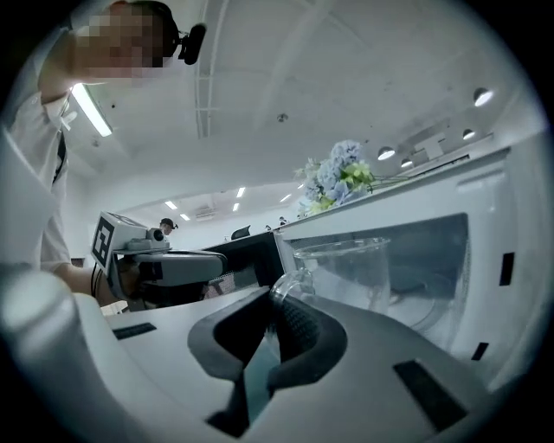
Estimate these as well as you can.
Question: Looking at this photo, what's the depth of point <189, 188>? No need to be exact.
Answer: 221 cm

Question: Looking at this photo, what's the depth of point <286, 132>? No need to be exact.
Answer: 270 cm

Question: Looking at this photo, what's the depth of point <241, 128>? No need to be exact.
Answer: 233 cm

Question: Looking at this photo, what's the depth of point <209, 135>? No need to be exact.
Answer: 214 cm

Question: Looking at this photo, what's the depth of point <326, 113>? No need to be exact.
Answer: 238 cm

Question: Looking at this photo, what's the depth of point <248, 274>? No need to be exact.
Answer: 28 cm

